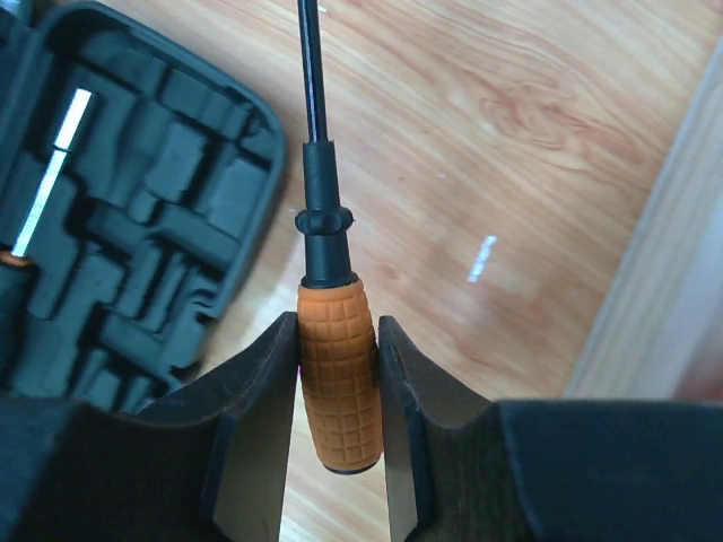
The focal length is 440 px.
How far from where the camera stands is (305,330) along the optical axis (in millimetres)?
133

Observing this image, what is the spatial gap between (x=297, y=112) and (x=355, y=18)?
0.056 m

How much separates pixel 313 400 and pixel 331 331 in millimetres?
25

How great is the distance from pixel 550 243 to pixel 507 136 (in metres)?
0.059

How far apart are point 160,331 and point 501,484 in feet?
0.773

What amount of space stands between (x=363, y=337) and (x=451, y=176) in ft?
0.410

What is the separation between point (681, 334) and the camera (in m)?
0.170

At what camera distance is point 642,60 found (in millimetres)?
208

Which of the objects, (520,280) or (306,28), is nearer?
(306,28)

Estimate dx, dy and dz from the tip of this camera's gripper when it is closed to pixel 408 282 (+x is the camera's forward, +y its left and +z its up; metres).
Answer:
(0.087, -0.033, 0.012)

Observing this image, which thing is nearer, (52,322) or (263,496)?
(263,496)

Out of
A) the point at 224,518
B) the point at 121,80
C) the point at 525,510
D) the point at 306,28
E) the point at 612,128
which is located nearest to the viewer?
the point at 525,510

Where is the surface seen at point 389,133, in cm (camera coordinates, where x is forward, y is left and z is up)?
(22.9, -1.6, 7.0)

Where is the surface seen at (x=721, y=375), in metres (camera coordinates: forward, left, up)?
(0.170, -0.142, -0.042)

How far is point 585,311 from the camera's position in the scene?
225 mm

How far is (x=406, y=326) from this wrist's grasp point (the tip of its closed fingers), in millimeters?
96

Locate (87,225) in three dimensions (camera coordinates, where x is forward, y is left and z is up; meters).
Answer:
(0.244, 0.152, 0.024)

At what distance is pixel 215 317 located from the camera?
8.57 inches

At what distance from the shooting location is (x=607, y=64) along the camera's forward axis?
210mm

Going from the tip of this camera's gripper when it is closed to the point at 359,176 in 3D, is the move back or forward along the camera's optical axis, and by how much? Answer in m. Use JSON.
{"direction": "forward", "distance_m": 0.084}

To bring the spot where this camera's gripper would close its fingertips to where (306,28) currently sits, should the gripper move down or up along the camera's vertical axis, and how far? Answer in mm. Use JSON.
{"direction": "up", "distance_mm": 86}

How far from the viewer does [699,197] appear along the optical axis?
0.175 m

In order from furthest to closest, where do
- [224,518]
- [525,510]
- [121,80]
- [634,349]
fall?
1. [121,80]
2. [634,349]
3. [224,518]
4. [525,510]

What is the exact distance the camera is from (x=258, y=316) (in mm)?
251

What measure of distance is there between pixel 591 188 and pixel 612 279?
4.8 centimetres

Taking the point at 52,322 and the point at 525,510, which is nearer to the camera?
the point at 525,510

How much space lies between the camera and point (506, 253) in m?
0.227
